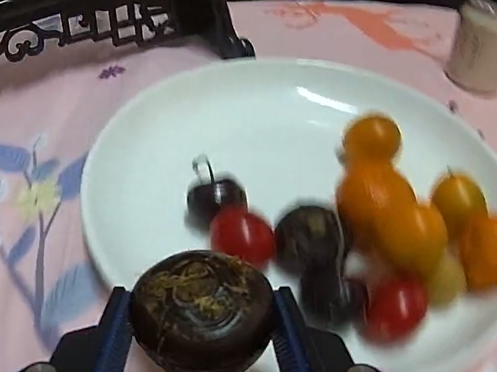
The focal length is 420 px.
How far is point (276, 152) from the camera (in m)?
0.27
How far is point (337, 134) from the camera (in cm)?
28.6
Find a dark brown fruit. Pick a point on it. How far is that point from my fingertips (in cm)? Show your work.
Where the fingertips would meet: at (198, 298), depth: about 13.1 cm
Dark brown fruit: at (201, 316), depth: about 10.3 cm
Ahead = object depth - fingertip depth = 10.3 - 13.1 = -2.8 cm
Right of the fingertips: about 0.1 cm
Down from the fingertips: about -0.2 cm
Distance = sqrt(ahead^2 + right^2 + down^2) = sqrt((-2.8)^2 + 0.1^2 + (-0.2)^2) = 2.8 cm
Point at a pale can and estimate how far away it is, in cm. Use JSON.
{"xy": [481, 51], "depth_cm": 32.4}
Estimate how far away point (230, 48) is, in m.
0.38
